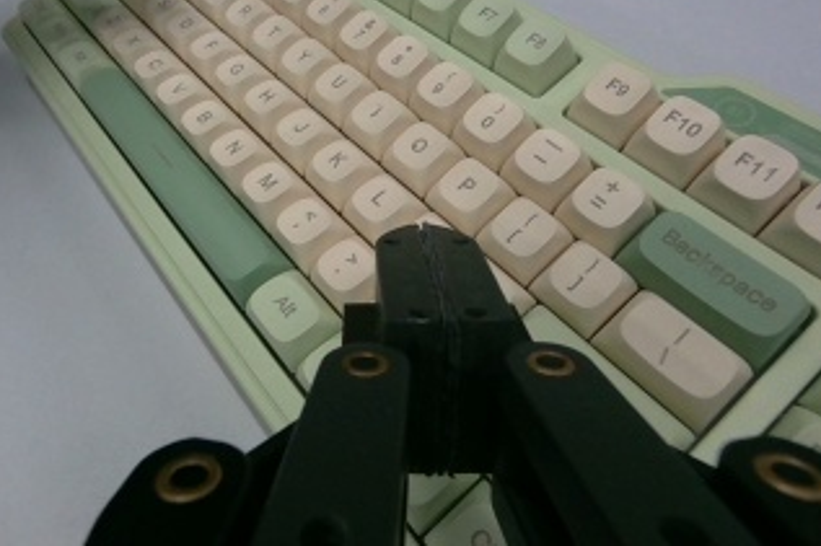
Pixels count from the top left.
**Question:** Would the Backspace key go between two walls 0.7 cm apart? Yes or no?
**Answer:** no

**Question:** How far away from the viewer does the Backspace key sit? Reply in plain English.
**Answer:** The camera is 12.0 cm from the Backspace key.

